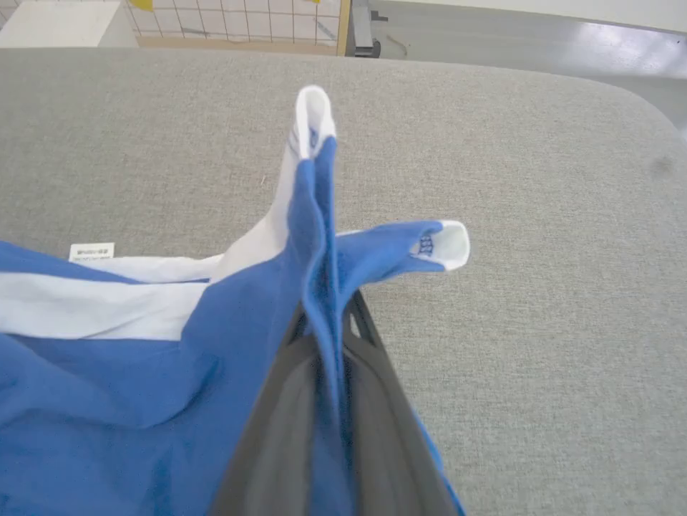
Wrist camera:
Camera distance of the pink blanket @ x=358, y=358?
pink blanket not found
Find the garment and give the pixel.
x=38, y=372
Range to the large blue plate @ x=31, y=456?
not in view
